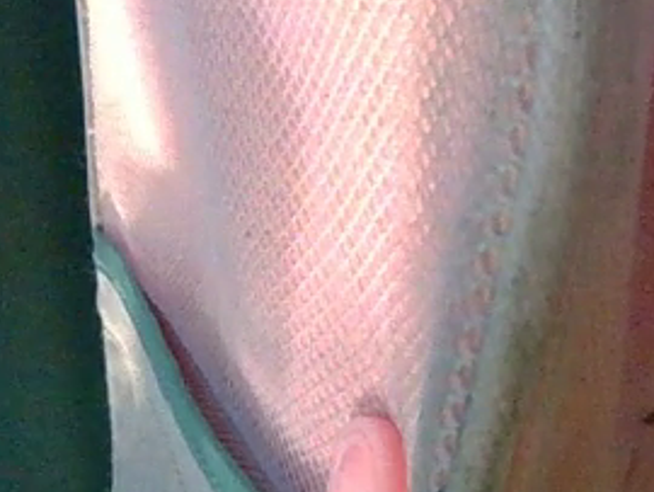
estimated 3D distance, pixel <59, 488> to pixel <64, 490> - 4 mm
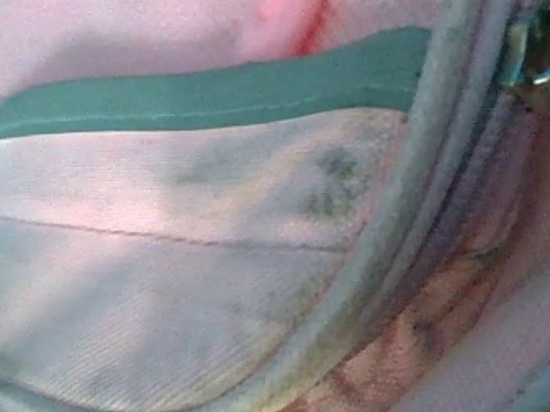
estimated 3D distance, pixel <418, 313> to pixel <467, 309> - 9 mm
